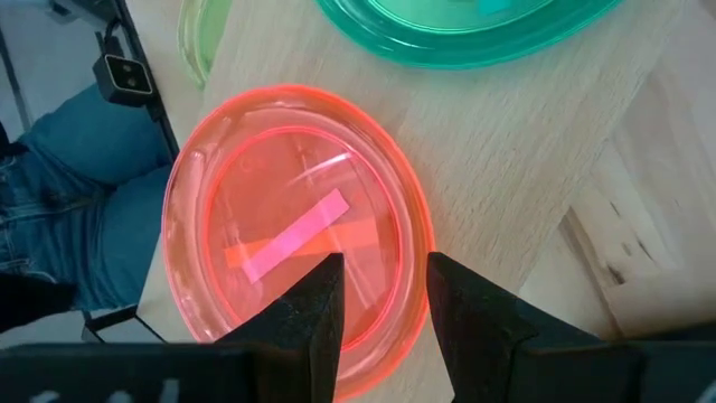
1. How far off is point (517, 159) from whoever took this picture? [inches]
The depth is 5.8 inches.
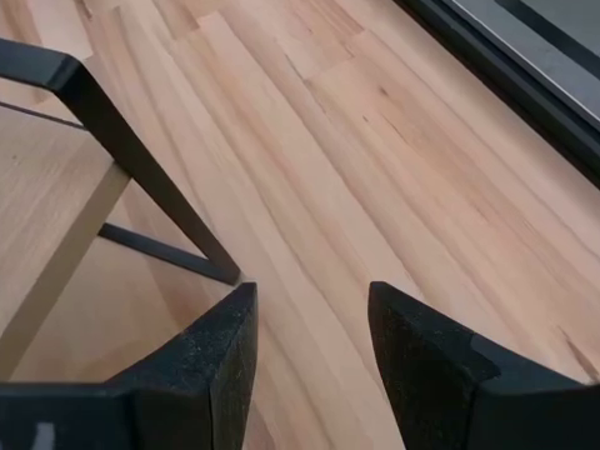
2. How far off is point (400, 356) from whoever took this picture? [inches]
The depth is 3.3 inches.
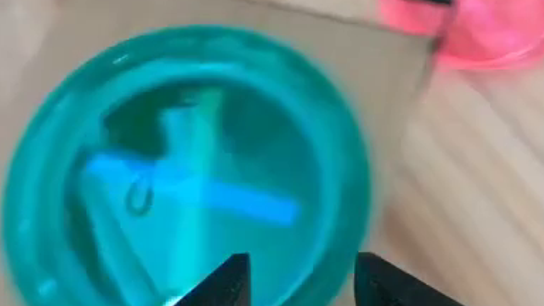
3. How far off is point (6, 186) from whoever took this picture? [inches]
The depth is 7.9 inches.
